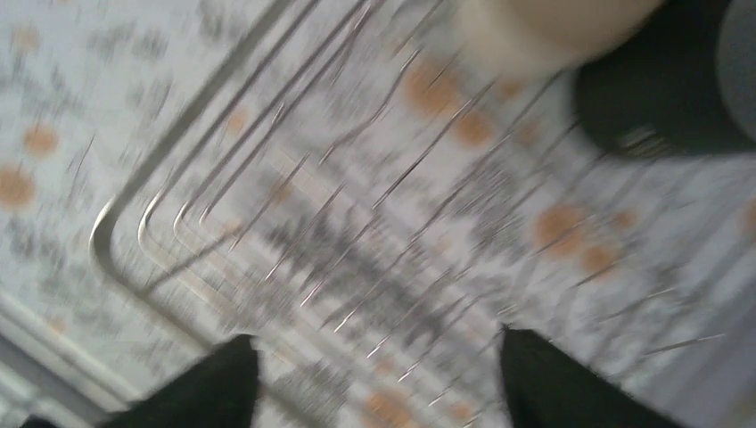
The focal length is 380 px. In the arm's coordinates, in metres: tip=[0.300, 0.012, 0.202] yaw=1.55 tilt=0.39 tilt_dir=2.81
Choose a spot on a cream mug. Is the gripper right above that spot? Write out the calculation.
Cream mug: pixel (534, 27)
Where the gripper would land: (358, 246)
Error right in the picture ≈ 0.080 m
Error up in the picture ≈ 0.116 m
Picture right, in the arm's axes = (cos(yaw), sin(yaw)) = (cos(1.55), sin(1.55)) = (0.021, 1.000)
Picture up, in the arm's axes = (-sin(yaw), cos(yaw)) = (-1.000, 0.021)
Move = error right × picture right + error up × picture up = 0.080 × (0.021, 1.000) + 0.116 × (-1.000, 0.021) = (-0.114, 0.082) m
New position = tip + move = (0.300, 0.012) + (-0.114, 0.082) = (0.186, 0.094) m
Distance to move = √((-0.114)² + 0.082²) = 0.140 m
Lined up (within 0.02 m)? 0.140 ≥ 0.02, so no
